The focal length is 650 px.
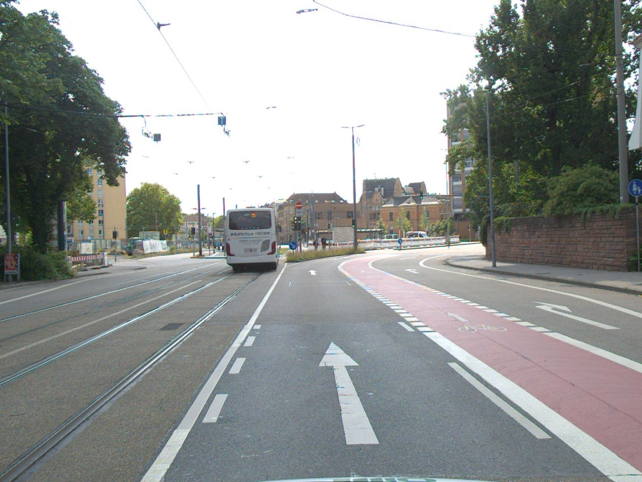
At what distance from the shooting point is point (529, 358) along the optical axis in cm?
799

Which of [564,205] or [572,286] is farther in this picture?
[564,205]

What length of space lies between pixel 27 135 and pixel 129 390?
29065 millimetres

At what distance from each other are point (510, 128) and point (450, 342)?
2951 centimetres

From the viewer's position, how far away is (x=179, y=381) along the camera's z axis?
7.20 m

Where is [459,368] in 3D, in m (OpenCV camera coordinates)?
(1.64, 1.44, 7.63)

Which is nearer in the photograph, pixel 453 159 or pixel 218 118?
pixel 218 118

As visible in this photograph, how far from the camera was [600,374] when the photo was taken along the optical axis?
6935 millimetres

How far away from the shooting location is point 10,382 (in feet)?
25.4

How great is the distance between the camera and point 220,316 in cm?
1378

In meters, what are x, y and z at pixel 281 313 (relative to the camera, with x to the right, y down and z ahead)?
(-0.82, 1.47, 13.79)

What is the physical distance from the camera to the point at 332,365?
787 cm

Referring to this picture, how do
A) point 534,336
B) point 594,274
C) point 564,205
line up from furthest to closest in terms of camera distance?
1. point 564,205
2. point 594,274
3. point 534,336

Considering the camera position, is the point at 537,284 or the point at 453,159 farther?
the point at 453,159

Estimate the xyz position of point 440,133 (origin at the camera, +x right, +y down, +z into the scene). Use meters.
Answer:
(10.82, -9.26, 58.01)

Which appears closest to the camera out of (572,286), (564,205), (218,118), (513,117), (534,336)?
(534,336)

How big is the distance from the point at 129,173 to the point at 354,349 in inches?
1241

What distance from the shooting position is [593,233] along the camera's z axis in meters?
26.3

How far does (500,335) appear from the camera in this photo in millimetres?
9829

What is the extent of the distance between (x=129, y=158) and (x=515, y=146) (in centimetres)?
2127

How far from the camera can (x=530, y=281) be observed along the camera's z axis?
72.6 ft

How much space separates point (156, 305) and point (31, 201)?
20.6m

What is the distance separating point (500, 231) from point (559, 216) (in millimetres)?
9127
